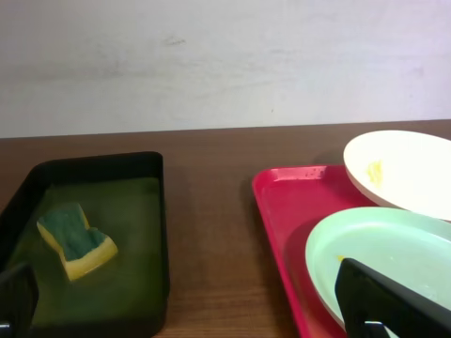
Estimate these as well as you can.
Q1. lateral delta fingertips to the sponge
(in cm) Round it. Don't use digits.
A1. Left eleven centimetres.

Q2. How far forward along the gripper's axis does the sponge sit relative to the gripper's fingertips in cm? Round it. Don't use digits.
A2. Seventeen centimetres.

